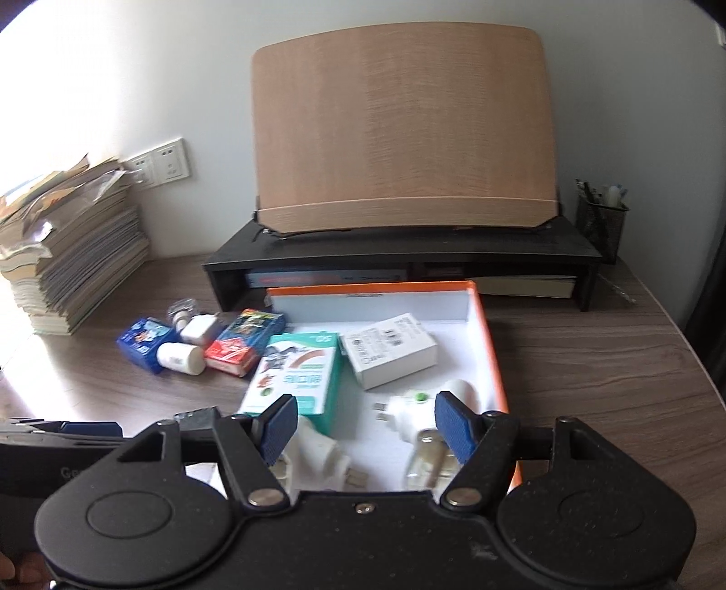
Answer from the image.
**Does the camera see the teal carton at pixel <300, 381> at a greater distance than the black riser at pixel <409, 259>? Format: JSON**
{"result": false}

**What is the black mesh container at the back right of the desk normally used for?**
It is normally used for holding pens and other stationery.

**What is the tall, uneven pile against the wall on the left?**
It is a stack of papers.

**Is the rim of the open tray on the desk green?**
No, its rim is orange.

